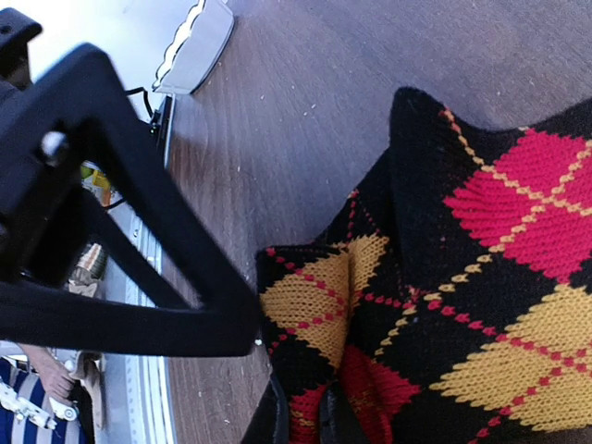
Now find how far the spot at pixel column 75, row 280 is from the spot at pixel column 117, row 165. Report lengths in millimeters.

roughly 649 mm

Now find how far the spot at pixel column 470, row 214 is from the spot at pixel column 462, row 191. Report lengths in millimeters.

roughly 5 mm

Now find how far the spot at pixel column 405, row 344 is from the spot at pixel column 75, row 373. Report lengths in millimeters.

roughly 548 mm

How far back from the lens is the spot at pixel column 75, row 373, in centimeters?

roughly 37.8 cm

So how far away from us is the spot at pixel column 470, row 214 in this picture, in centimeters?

roughly 6.3 cm

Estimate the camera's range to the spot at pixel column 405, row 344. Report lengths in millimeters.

roughly 67 mm

